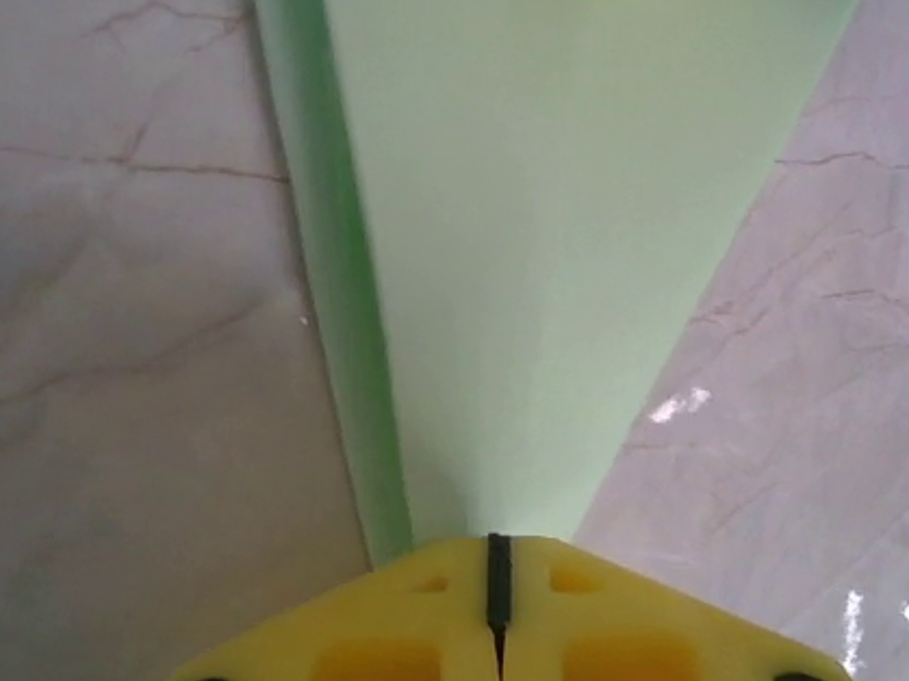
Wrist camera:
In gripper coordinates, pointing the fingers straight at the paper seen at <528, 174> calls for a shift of 0.1 in to the right and 1.6 in up.
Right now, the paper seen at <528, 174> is 1.8 in from the gripper tips.
